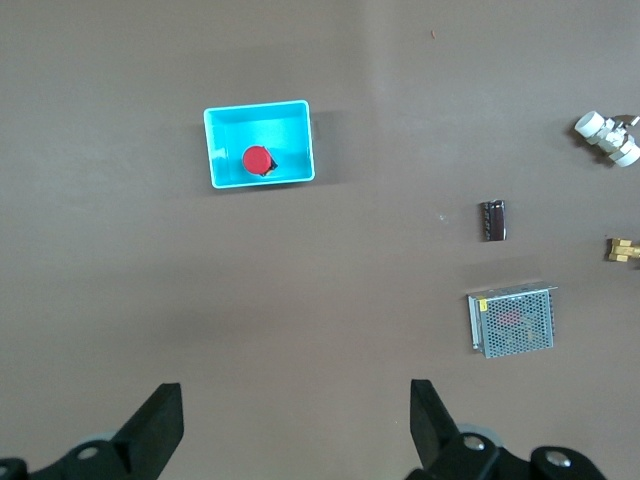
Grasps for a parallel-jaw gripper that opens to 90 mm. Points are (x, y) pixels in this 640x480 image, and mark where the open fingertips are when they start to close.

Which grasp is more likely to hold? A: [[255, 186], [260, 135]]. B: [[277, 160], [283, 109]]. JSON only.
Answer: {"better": "A", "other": "finger_hits_object"}

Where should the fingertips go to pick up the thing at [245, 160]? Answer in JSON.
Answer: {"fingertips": [[253, 180], [266, 141]]}

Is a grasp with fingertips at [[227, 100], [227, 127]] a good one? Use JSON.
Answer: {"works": true}

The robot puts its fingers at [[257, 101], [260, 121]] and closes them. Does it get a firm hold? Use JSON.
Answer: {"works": true}

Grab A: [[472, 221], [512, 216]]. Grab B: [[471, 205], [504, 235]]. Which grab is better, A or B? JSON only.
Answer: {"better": "A", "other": "slips"}

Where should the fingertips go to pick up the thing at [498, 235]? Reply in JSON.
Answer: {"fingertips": [[478, 221], [506, 219]]}

